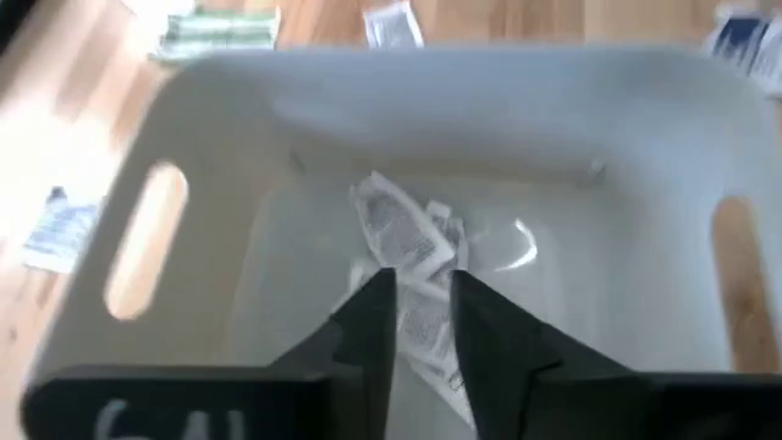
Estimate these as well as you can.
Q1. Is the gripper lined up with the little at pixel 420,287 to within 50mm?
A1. Yes

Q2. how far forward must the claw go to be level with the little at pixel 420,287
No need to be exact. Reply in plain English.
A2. The gripper's remaining advance to be level with the little at pixel 420,287 is 6cm.

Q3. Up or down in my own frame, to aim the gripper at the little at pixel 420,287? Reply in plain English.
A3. To aim directly at the little at pixel 420,287, the end effector must shift, in its own frame, down.

